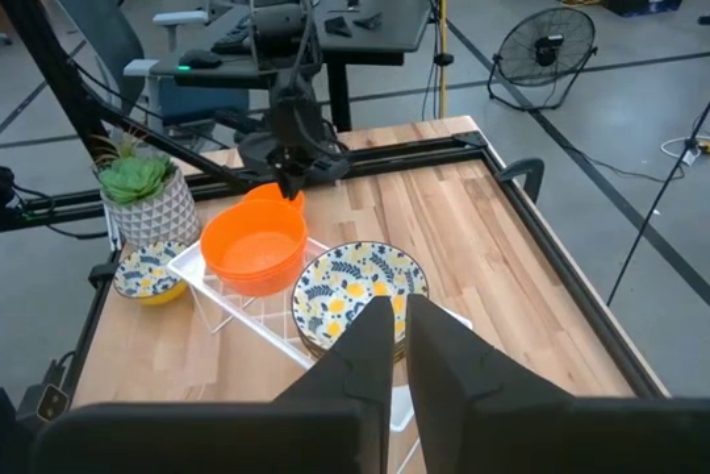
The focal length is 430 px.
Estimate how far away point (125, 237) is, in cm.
73.2
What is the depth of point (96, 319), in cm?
66.7
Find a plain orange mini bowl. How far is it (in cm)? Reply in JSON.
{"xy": [253, 241], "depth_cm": 52.5}
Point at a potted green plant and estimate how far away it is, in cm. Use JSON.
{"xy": [145, 191], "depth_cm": 67.3}
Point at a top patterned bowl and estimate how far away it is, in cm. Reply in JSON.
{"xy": [364, 270], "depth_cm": 43.1}
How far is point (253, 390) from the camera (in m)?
0.563
